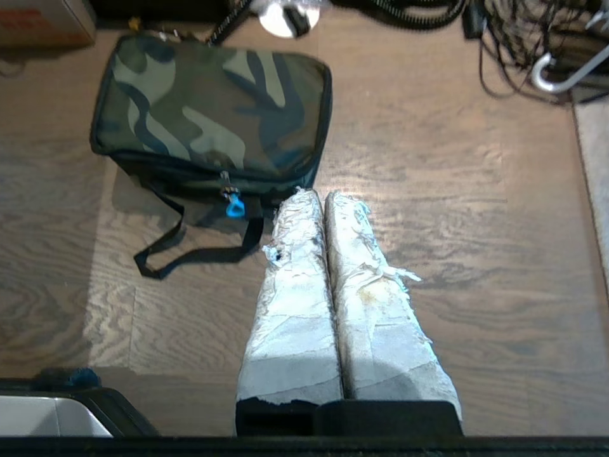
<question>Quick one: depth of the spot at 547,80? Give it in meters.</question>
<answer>Roughly 0.740 m.</answer>
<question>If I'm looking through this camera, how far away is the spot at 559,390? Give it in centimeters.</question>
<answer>Approximately 63.0 cm.</answer>
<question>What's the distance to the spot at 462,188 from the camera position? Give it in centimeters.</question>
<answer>Its depth is about 70.7 cm.</answer>
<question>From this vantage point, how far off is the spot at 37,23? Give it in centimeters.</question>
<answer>Its depth is about 70.0 cm.</answer>
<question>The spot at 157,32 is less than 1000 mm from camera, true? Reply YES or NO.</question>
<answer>YES.</answer>
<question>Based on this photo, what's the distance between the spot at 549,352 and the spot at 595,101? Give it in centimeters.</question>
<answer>It comes to 45.2 cm.</answer>
